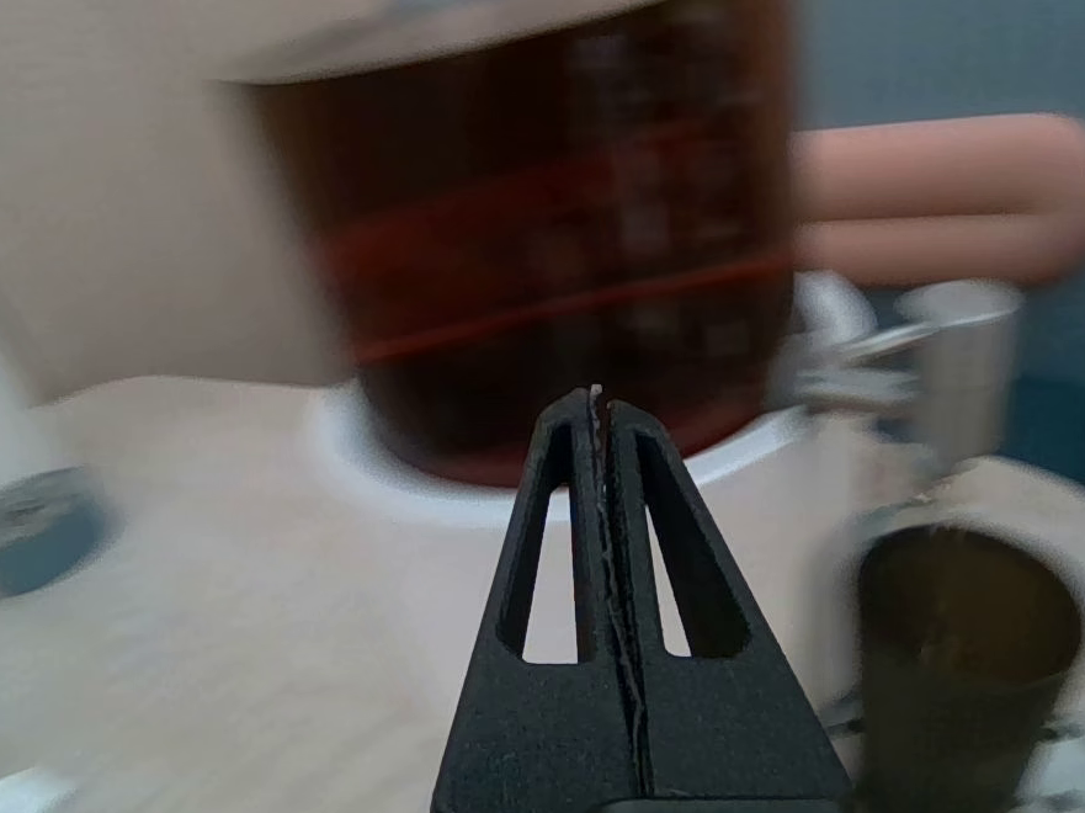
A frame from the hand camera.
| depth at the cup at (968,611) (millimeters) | 313 |
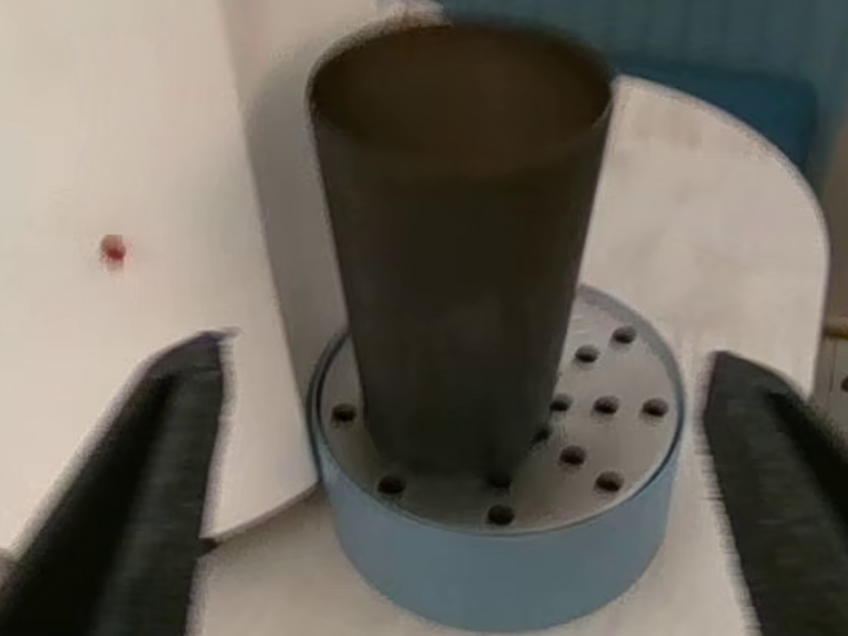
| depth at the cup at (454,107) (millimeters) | 296 |
